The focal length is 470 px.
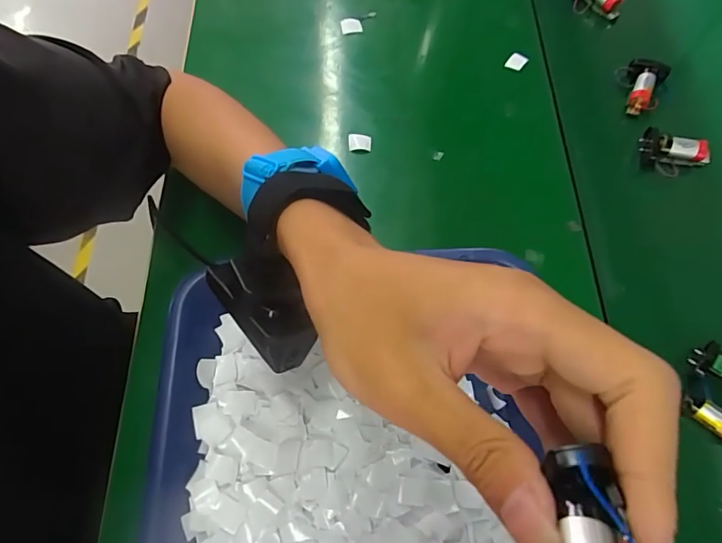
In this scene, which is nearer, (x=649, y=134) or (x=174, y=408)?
(x=174, y=408)

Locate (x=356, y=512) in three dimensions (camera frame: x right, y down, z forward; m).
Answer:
(-0.002, 0.145, 0.280)

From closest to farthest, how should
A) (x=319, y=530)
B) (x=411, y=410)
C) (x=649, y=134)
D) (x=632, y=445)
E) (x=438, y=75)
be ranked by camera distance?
(x=632, y=445), (x=411, y=410), (x=319, y=530), (x=649, y=134), (x=438, y=75)

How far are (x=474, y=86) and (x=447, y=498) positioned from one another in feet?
1.117

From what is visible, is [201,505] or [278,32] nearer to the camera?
[201,505]

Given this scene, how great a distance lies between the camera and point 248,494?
28.6 cm

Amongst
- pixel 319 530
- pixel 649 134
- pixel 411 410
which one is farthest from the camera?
pixel 649 134

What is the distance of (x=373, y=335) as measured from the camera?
0.153 meters

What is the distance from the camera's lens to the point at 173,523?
10.79 inches

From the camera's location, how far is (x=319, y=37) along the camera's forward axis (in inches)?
17.70

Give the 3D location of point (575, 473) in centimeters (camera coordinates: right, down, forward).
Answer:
(5.5, 5.1, 11.8)

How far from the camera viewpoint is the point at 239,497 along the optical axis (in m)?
0.283

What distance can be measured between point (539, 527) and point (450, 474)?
18.9cm

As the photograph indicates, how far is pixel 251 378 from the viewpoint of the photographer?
31.4 cm

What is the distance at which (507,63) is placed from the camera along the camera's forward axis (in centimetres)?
43.8

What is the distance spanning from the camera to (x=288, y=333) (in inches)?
9.05

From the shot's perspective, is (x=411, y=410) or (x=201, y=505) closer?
(x=411, y=410)

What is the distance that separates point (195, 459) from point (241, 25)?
1.319 ft

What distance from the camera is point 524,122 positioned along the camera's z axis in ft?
1.328

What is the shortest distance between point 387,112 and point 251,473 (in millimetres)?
314

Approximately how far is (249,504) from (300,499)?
0.102ft

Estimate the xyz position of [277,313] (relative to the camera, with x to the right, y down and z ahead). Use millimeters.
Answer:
(-41, 21, 229)

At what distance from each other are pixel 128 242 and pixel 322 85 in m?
0.264
